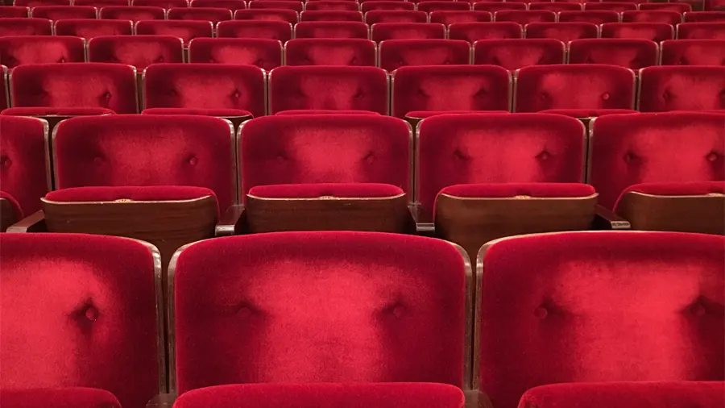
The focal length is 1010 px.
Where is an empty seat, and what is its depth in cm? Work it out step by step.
Location: (75, 85)
Edges: (10, 84), (134, 87)
Span in the image = √((134 − 10)² + (87 − 84)²) = 124 px
Actual span ≈ 51.0 cm
Depth = focal length × actual span / span in the image = 1010 × 51.0 / 124 = 415.4 cm
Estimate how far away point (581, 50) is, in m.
4.920
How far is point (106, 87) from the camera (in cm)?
415.7
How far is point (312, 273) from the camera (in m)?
2.317
